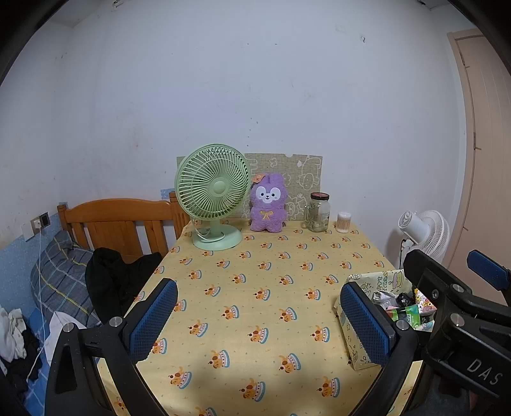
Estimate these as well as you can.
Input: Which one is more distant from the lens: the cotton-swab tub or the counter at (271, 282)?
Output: cotton-swab tub
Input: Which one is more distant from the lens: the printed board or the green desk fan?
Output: printed board
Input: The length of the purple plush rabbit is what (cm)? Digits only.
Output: 22.5
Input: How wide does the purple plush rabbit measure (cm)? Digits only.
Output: 13.0
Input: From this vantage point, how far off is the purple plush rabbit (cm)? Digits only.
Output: 71.6
